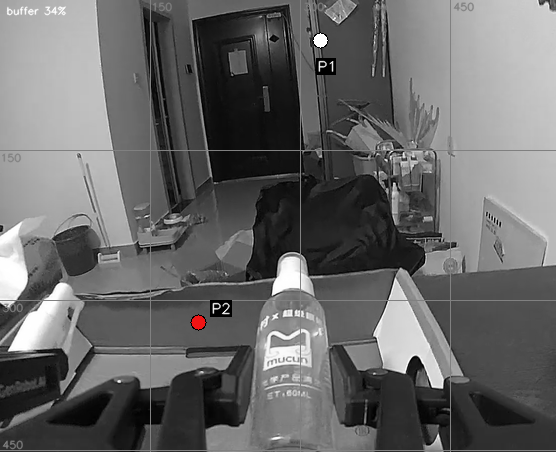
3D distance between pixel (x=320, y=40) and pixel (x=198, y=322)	105 inches
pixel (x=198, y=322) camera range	12 inches
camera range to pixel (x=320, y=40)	100 inches
